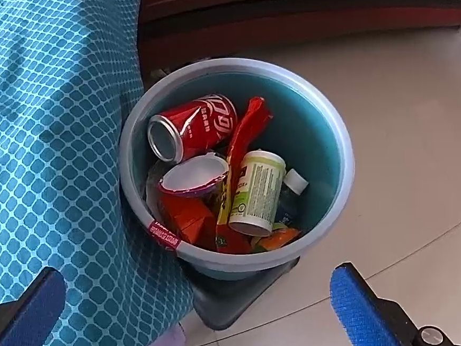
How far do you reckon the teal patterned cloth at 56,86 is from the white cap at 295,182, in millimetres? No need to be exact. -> That's roughly 292 mm.
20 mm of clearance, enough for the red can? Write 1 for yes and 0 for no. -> 0
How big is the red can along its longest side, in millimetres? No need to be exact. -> I'd say 104 mm.
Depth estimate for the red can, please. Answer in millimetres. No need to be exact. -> The camera is 328 mm from the red can.
